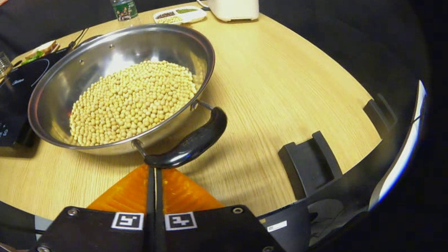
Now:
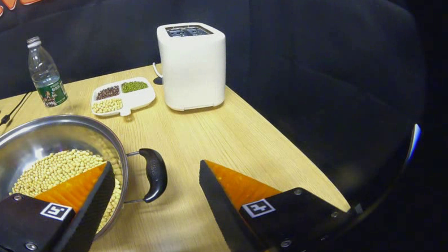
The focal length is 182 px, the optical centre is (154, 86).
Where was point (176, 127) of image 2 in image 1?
[225, 31]
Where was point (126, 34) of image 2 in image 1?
out of view
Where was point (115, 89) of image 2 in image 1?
[171, 13]
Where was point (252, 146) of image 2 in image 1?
[280, 40]
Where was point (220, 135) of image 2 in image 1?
[258, 34]
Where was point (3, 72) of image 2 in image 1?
[58, 18]
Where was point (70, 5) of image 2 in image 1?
out of view
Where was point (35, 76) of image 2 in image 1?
out of view
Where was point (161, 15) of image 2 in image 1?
out of view
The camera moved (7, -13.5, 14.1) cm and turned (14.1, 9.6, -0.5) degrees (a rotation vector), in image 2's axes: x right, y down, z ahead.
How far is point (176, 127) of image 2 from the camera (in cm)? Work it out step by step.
Match in image 1: (225, 31)
Lens distortion: too large to triangulate
Depth ≈ 33.0 cm
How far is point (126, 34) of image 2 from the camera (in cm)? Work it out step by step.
Match in image 1: out of view, so can't triangulate
Depth ≈ 69.6 cm
